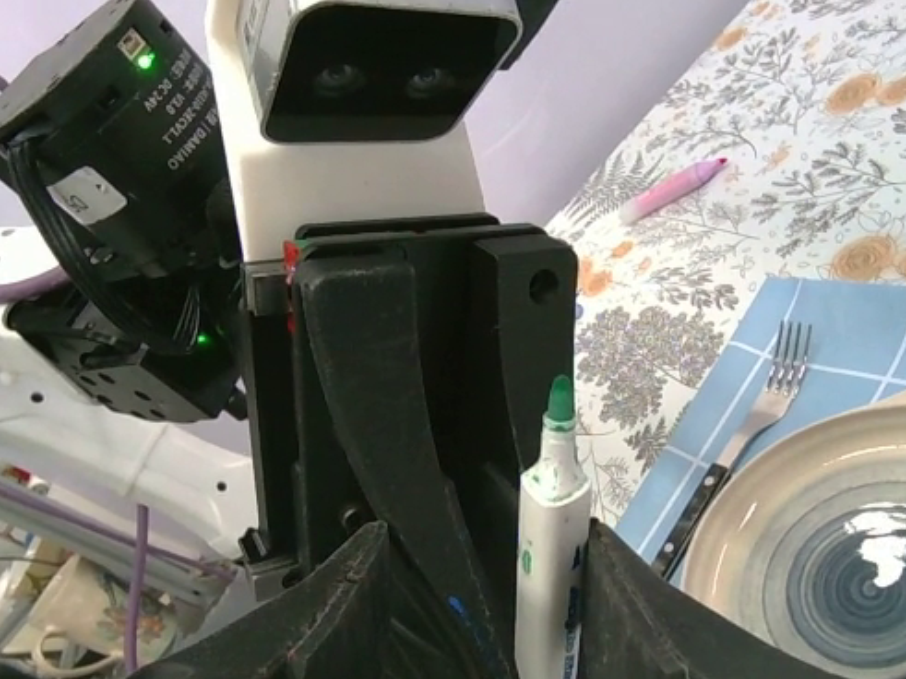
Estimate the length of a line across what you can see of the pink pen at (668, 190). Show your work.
Actual size ≈ 10.0 cm
Edge pixels: (621, 215), (726, 161)
Apparent size = √((726 - 621)² + (215 - 161)²) = 118 px
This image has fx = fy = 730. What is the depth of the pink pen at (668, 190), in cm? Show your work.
Distance from the camera = focal length · actual size / apparent size = 730 · 10.0 / 118 = 61.9 cm
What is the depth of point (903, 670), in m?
0.307
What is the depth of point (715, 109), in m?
0.670
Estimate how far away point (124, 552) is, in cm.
80.6
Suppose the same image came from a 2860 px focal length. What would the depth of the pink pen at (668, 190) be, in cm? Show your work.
Distance from the camera = focal length · actual size / apparent size = 2860 · 10.0 / 118 = 242.4 cm
